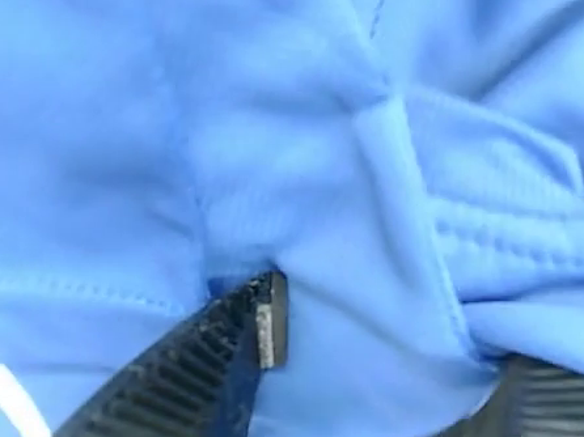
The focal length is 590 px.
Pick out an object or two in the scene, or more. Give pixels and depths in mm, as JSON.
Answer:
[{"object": "blue shirt", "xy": [325, 144], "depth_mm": 116}]

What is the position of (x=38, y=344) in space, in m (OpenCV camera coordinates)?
(-0.057, 0.028, 0.138)

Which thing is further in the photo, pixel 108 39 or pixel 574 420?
pixel 108 39

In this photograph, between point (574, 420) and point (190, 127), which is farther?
point (190, 127)

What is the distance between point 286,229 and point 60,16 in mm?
60

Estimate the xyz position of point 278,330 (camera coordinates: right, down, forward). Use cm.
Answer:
(-0.3, 2.3, 12.3)

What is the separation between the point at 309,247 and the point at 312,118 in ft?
0.09

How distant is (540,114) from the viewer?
4.25 inches

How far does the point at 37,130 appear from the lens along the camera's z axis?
0.398ft

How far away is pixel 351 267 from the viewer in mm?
120

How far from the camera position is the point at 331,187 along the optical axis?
0.389ft

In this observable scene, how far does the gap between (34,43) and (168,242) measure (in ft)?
0.15

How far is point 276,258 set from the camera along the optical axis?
12.5 centimetres

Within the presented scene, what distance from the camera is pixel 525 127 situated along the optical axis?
0.353ft

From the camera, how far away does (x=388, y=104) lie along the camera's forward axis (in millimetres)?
110

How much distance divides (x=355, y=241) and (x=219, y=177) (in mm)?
31

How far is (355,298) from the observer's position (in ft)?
0.39
